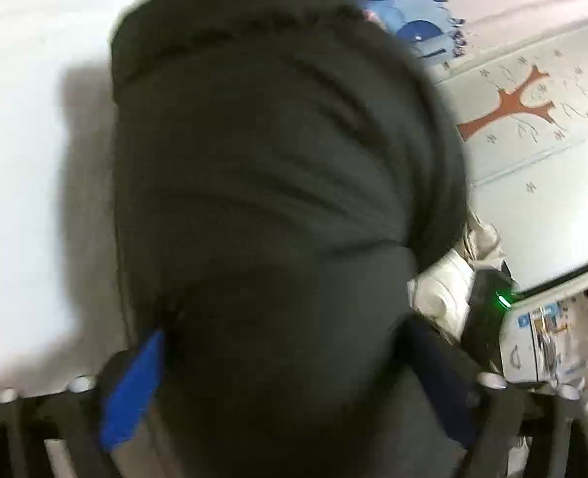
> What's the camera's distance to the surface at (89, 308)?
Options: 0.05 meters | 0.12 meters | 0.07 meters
0.12 meters
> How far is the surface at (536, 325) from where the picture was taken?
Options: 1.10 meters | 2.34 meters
1.10 meters
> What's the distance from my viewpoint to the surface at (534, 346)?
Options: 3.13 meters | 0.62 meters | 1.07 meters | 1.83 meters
1.07 meters
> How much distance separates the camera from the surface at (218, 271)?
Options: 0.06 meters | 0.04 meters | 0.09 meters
0.09 meters
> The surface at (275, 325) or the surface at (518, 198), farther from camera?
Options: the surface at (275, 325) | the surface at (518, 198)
the surface at (518, 198)
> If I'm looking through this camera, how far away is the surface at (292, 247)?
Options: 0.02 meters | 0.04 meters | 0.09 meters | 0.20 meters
0.09 meters
